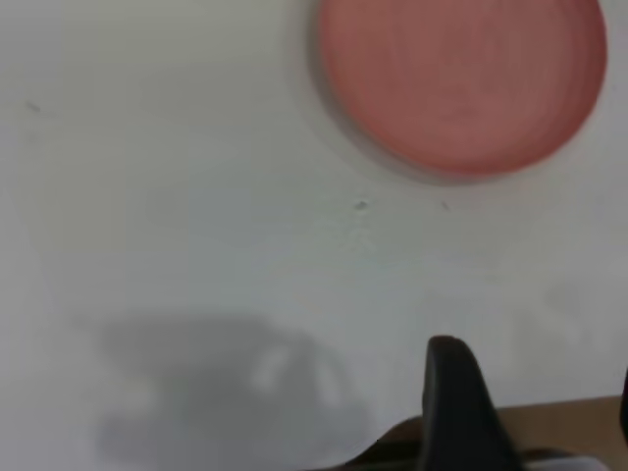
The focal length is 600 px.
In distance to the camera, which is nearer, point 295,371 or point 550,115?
point 295,371

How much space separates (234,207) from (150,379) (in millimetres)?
116

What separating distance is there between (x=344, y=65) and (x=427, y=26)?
2.67 inches

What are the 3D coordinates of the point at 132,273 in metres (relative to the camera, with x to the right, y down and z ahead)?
(-0.115, 0.019, 0.369)

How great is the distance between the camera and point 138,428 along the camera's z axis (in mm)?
356

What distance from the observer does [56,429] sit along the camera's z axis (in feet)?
1.145

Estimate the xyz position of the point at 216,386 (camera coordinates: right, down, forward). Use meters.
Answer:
(-0.063, 0.087, 0.366)

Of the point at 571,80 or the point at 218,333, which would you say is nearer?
the point at 218,333

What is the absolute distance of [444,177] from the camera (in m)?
0.409

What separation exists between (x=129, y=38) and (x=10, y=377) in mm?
221

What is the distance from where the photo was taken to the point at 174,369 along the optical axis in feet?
1.193

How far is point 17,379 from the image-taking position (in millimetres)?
350

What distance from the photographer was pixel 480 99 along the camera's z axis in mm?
419

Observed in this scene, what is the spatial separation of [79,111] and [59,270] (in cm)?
10.1

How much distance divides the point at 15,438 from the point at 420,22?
0.368 m

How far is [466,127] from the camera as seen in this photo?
0.414 metres

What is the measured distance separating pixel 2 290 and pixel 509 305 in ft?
1.036

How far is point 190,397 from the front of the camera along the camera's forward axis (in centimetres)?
36.3

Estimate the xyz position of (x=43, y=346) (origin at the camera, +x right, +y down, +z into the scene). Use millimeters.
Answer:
(-162, 61, 355)

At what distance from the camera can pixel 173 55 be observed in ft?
1.295
